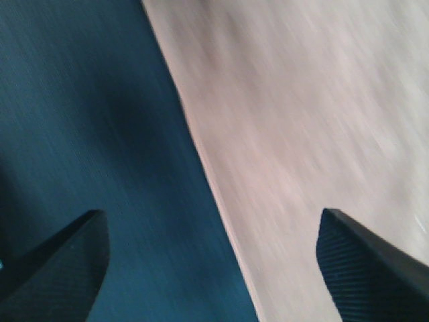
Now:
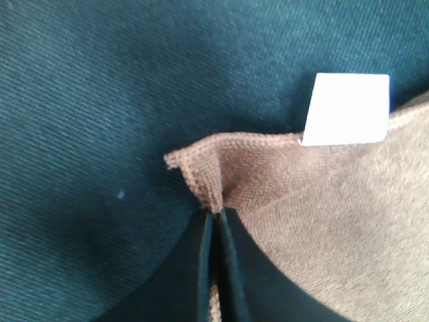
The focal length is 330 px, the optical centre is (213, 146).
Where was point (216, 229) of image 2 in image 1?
on the gripper
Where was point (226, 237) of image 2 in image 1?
on the gripper
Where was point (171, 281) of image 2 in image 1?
on the gripper
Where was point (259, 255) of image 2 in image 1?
on the gripper
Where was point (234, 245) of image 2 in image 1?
on the gripper
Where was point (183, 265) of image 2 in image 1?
on the gripper
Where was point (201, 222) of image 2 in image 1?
on the gripper
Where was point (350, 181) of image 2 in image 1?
out of view
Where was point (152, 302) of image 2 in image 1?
on the gripper
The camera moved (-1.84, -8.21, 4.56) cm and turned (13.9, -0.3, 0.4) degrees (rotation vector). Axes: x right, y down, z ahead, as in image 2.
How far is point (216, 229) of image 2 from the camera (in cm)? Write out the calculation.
Match in image 1: it moves with the camera, so can't triangulate
Depth by eye ≈ 10.5 cm
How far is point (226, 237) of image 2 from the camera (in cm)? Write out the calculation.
Match in image 1: it moves with the camera, so can't triangulate
Depth by eye ≈ 9.5 cm
